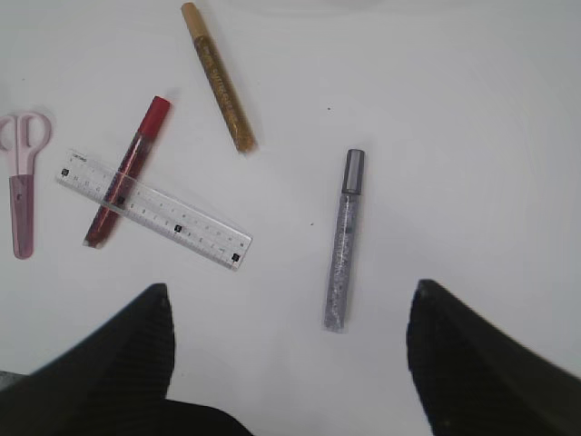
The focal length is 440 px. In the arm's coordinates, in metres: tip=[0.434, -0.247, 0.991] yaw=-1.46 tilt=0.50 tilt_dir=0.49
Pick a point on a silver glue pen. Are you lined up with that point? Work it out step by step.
Silver glue pen: pixel (343, 241)
Where the gripper would land: (337, 246)
Error right in the picture ≈ 0.004 m
Error up in the picture ≈ 0.004 m
Picture right, in the arm's axes = (cos(yaw), sin(yaw)) = (cos(-1.46), sin(-1.46)) = (0.111, -0.994)
Picture up, in the arm's axes = (-sin(yaw), cos(yaw)) = (0.994, 0.111)
Move = error right × picture right + error up × picture up = 0.004 × (0.111, -0.994) + 0.004 × (0.994, 0.111) = (0.004, -0.004) m
Goal = tip + move = (0.434, -0.247) + (0.004, -0.004) = (0.438, -0.251) m
Distance to move = √(0.004² + (-0.004)²) = 0.006 m
Lined up (within 0.02 m)? 0.006 < 0.02, so yes
